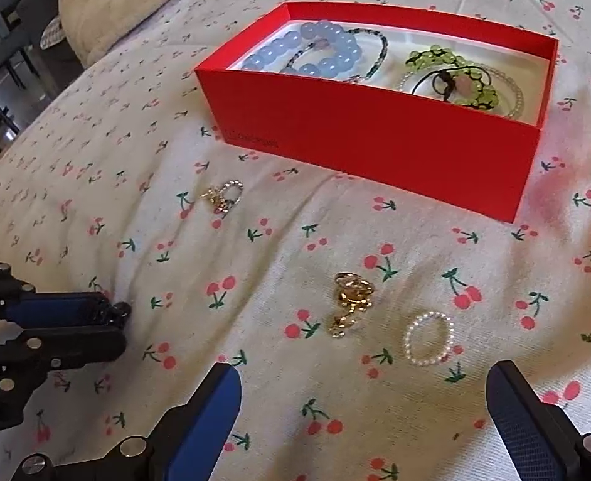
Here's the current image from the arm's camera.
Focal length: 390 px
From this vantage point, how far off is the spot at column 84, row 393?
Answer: 6.3 in
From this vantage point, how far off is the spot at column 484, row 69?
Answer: 6.7 in
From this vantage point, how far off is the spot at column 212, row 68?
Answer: 8.1 in
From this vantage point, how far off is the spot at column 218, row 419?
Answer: 3.8 in
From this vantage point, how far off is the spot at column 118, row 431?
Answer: 5.5 in
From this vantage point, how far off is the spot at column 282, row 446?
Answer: 5.1 in
